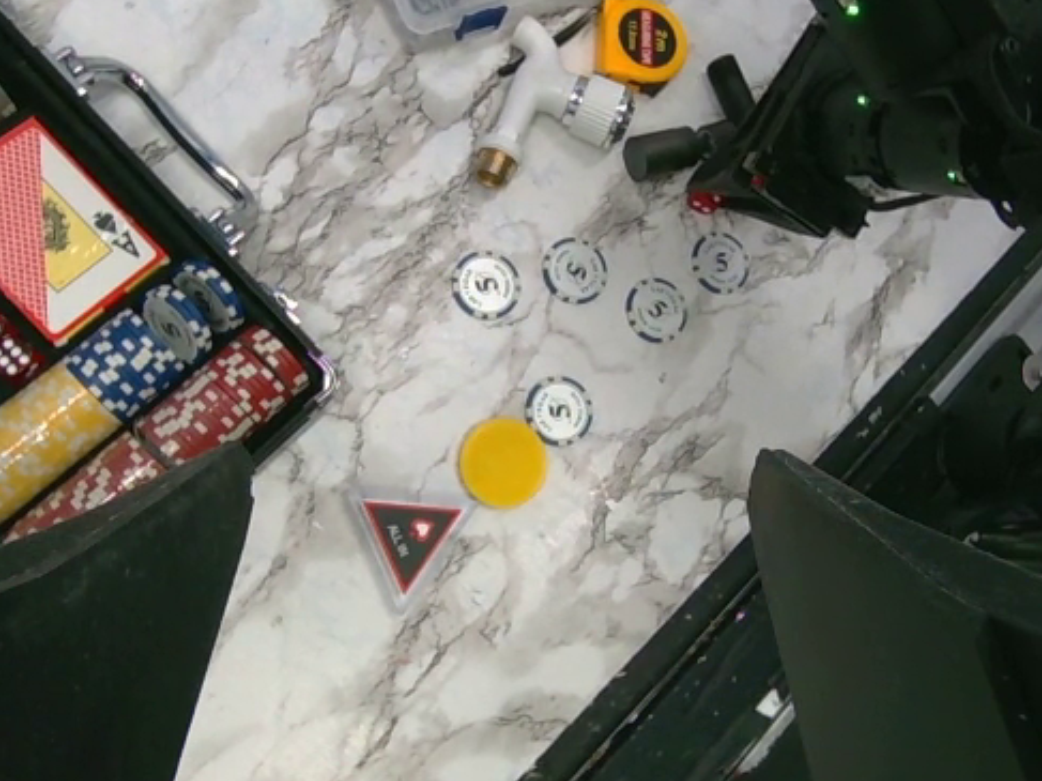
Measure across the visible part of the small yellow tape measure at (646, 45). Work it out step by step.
True size: about 5.9 cm
Edges: (598, 29), (686, 58)
Size in pixels = sqrt((686 - 598)^2 + (58 - 29)^2) = 93 px
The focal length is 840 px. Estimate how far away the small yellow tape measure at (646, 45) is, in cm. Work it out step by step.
Distance from the camera = focal length * true size / size in pixels = 840 * 5.9 / 93 = 53.3 cm
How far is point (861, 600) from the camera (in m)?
0.10
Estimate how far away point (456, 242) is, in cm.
48.3
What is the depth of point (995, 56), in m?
0.31
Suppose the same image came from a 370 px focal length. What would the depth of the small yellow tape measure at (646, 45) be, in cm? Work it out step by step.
Distance from the camera = focal length * true size / size in pixels = 370 * 5.9 / 93 = 23.5 cm
